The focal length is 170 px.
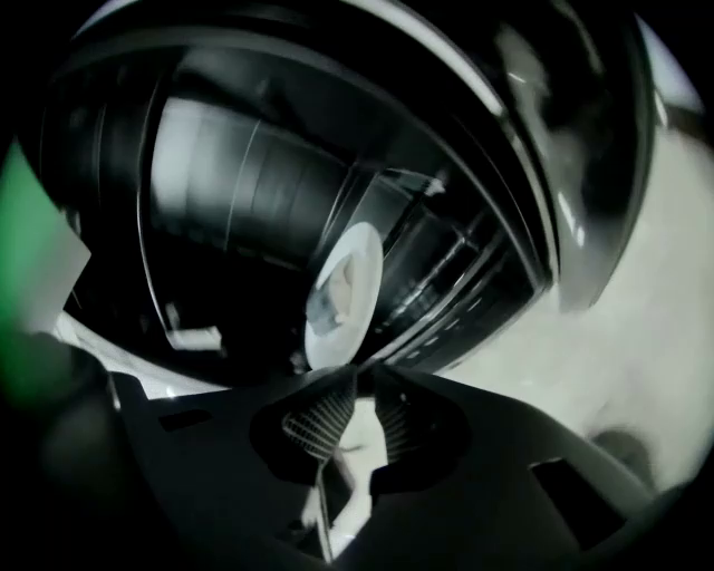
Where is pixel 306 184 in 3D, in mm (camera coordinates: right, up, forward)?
(-113, 191, 292)

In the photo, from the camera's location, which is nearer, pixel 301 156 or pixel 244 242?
pixel 301 156

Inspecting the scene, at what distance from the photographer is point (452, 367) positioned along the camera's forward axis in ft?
0.81

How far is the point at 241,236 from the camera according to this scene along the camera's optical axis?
12.49 inches

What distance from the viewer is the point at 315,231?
1.179ft

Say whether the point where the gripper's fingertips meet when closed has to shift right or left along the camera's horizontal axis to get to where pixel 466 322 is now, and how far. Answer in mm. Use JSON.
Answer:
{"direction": "right", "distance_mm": 168}

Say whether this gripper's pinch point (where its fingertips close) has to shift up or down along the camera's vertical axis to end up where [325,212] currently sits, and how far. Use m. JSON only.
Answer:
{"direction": "up", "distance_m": 0.203}

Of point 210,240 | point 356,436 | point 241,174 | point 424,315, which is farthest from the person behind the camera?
point 356,436

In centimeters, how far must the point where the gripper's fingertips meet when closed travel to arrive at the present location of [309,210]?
31.9

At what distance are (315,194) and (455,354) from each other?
387 millimetres

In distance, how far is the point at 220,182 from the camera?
9.33 inches

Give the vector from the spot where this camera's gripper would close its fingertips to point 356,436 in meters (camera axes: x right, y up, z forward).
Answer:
(-0.018, -0.434, 0.319)

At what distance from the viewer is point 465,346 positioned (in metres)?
0.23

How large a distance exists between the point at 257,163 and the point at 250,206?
87 millimetres

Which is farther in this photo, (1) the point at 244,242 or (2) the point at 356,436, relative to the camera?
(2) the point at 356,436

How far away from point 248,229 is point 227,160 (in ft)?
0.48

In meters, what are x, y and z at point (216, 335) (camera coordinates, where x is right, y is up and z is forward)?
(-0.197, -0.070, 0.178)

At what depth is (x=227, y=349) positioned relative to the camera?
19.4 centimetres

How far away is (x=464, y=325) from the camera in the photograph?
0.24m

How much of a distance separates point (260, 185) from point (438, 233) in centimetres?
34.2

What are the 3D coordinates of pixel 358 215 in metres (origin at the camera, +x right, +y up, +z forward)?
(-0.008, 0.095, 0.228)

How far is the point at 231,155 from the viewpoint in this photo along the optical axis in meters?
0.21

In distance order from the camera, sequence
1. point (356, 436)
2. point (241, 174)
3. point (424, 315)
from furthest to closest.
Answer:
point (356, 436) > point (241, 174) > point (424, 315)

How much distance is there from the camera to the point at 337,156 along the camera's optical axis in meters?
0.27

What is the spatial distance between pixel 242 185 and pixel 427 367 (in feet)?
1.59

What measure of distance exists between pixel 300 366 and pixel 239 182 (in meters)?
0.35

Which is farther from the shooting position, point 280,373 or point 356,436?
point 356,436
